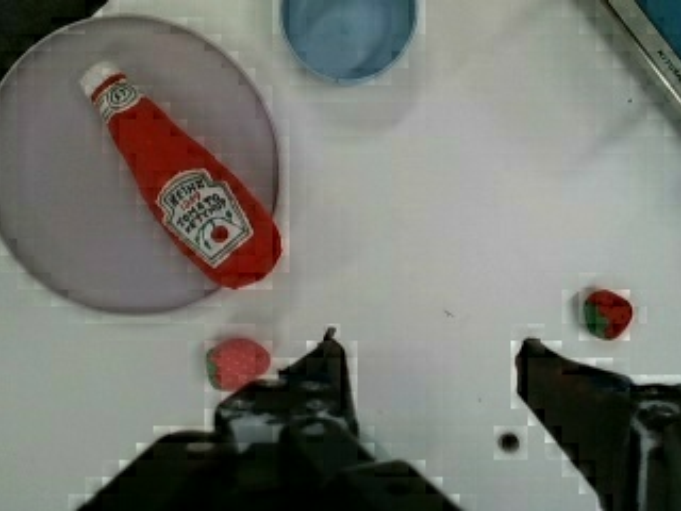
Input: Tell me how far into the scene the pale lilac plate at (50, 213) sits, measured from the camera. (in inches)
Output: 20.7 inches
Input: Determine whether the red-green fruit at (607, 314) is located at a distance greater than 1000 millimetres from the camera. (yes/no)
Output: no
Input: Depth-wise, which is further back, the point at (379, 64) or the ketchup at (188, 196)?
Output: the point at (379, 64)
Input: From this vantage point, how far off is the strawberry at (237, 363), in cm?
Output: 54.0 centimetres
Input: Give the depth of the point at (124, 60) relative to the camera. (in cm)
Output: 51.0 centimetres
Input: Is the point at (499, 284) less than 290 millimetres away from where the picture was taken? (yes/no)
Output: no
